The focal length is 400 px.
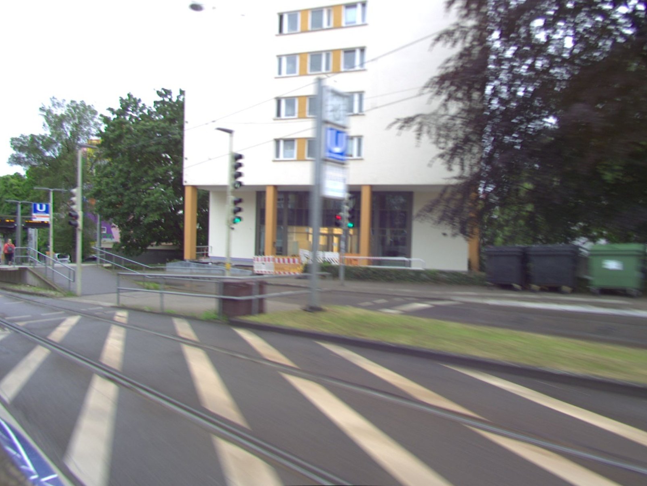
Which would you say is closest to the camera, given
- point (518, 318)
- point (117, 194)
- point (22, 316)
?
point (518, 318)

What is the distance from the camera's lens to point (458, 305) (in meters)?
11.9

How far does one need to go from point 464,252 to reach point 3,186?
8041 cm

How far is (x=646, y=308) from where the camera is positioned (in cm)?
920

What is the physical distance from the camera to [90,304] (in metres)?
13.0

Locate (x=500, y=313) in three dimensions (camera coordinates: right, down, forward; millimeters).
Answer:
(4398, 1696, 9901)

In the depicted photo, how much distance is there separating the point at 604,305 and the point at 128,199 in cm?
3555

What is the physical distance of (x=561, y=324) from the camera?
818 centimetres

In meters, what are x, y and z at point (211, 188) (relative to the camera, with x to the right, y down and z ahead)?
(-7.78, -3.69, 28.34)

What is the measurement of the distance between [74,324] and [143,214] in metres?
29.0

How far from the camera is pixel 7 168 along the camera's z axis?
44.4 metres

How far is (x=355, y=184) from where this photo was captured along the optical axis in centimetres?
2500

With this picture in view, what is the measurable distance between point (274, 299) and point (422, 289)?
8.17 metres

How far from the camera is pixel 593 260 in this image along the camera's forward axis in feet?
36.3

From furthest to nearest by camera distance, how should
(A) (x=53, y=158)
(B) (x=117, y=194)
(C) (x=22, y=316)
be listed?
(A) (x=53, y=158) → (B) (x=117, y=194) → (C) (x=22, y=316)

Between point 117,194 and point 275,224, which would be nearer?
point 275,224

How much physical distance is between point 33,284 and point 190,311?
38.9 ft

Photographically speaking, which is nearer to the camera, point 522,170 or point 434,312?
point 434,312

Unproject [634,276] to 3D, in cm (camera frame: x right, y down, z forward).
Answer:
(818, 86, 1035)

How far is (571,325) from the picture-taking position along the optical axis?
8.08 m

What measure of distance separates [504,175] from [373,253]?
593 inches

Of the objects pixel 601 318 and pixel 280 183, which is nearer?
pixel 601 318

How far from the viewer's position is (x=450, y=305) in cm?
1196
